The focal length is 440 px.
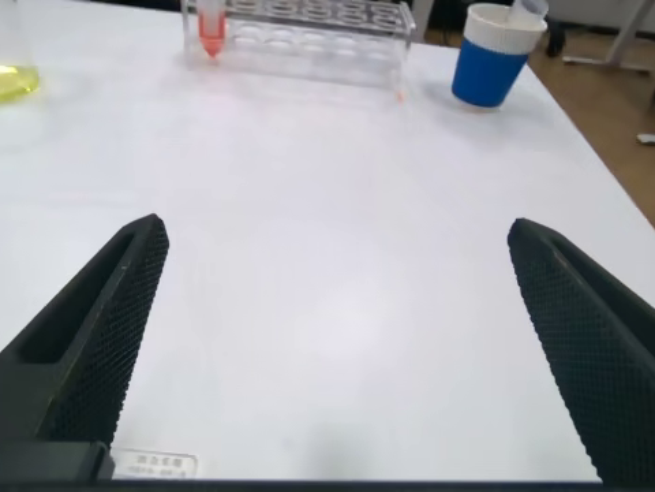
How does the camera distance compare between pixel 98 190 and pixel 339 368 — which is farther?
pixel 98 190

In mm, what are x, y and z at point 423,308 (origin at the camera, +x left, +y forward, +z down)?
(-62, 292, 41)

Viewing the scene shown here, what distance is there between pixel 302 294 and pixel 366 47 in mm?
315

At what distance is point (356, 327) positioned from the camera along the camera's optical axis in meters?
0.273

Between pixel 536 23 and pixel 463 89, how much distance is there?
0.294ft

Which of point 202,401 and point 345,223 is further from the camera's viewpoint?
point 345,223

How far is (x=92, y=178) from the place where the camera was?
333mm

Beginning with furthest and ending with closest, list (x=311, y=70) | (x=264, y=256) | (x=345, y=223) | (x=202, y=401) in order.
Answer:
(x=311, y=70) → (x=345, y=223) → (x=264, y=256) → (x=202, y=401)

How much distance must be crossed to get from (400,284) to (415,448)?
0.357 ft

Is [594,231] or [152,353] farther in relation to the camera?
[594,231]

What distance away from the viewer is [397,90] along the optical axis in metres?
0.508

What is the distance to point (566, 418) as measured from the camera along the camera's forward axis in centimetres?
25.3

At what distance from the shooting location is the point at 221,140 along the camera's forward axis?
0.393 metres

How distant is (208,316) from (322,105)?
0.282 metres

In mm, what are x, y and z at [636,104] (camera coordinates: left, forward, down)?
(-1647, 2438, -754)

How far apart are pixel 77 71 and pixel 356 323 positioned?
15.69 inches

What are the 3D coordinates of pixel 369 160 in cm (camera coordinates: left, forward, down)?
(-3.7, 40.2, -7.7)

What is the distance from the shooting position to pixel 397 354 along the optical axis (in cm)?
26.4

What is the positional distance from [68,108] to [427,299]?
1.183 ft

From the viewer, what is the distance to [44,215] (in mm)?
299

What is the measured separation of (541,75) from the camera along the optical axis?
255.9 centimetres

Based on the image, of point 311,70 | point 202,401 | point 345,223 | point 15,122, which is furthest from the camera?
point 311,70

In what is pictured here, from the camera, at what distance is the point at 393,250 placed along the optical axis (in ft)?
1.067
